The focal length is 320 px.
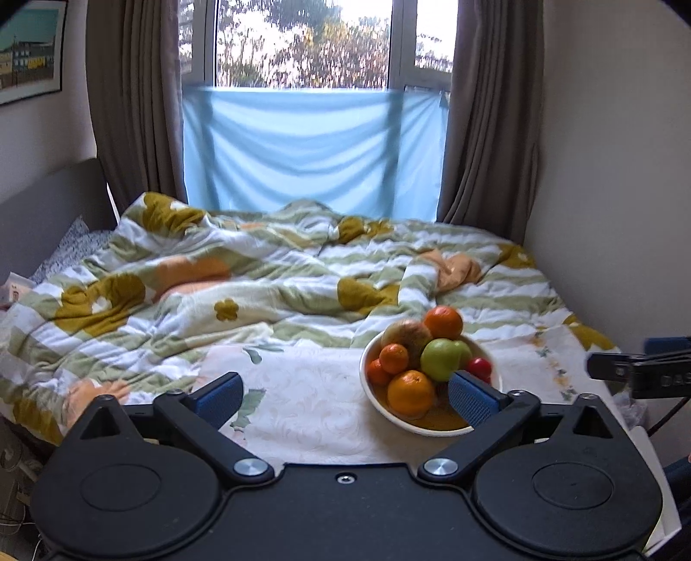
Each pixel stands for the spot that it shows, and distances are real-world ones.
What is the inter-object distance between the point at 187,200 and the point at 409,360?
1.408 metres

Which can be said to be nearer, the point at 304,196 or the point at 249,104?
the point at 249,104

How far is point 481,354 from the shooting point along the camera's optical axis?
0.437m

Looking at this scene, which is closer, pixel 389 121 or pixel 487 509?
pixel 487 509

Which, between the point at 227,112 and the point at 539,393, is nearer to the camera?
the point at 539,393

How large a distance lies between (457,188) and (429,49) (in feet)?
2.331

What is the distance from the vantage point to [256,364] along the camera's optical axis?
1.453ft

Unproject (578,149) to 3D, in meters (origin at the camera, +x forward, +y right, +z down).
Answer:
(0.891, 0.886, -0.579)

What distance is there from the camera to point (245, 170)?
1.441m

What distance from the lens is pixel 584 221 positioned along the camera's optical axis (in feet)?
3.039

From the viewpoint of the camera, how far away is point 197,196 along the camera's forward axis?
1.464 m

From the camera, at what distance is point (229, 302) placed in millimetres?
788

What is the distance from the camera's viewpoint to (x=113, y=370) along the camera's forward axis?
0.623 metres

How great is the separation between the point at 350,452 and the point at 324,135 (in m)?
1.403

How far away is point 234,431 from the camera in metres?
0.348

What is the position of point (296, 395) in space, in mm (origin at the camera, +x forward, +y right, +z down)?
(404, -65, 122)

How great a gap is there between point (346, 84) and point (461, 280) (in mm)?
1046

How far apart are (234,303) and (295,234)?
41.4cm

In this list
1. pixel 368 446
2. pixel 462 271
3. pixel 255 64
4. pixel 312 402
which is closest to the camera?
pixel 368 446

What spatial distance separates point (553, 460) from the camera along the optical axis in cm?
5.6

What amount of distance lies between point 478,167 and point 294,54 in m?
0.999

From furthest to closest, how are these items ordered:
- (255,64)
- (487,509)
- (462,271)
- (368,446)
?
(255,64) → (462,271) → (368,446) → (487,509)

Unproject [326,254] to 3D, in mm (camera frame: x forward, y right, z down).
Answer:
(1113, -68, -163)
